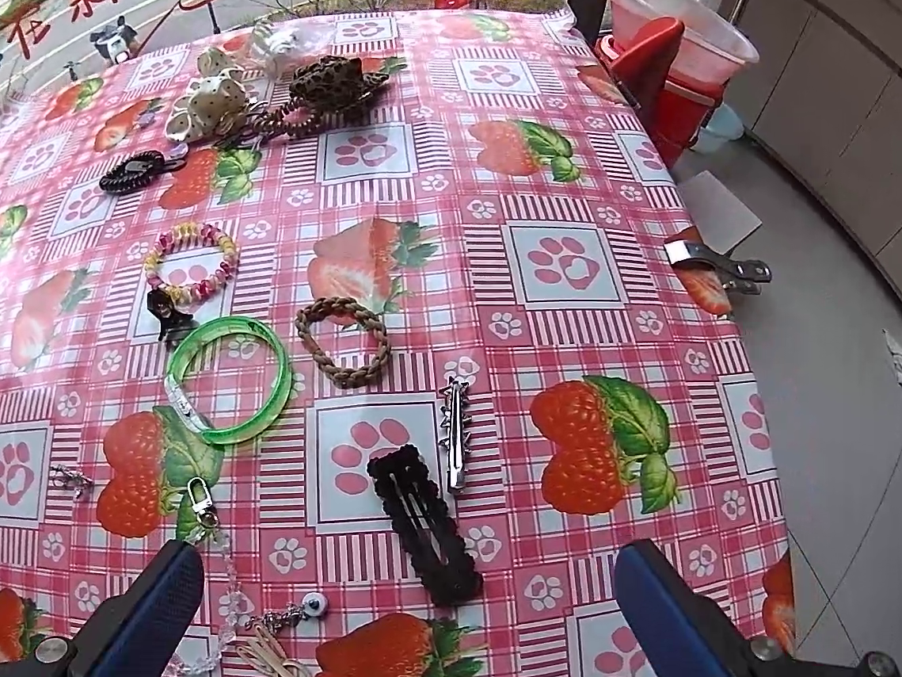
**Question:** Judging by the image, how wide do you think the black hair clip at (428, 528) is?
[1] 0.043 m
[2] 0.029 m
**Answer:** 2

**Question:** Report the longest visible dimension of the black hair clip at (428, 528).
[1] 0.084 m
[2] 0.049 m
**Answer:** 1

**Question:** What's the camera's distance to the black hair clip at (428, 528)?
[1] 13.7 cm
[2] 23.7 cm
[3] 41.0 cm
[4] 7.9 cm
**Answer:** 2

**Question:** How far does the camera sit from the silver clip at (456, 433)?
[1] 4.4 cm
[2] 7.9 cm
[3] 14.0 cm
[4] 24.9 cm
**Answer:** 4

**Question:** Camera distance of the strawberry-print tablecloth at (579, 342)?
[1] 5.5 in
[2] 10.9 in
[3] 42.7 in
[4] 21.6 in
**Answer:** 2

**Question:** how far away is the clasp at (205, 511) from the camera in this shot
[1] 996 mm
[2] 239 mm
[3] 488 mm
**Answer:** 2

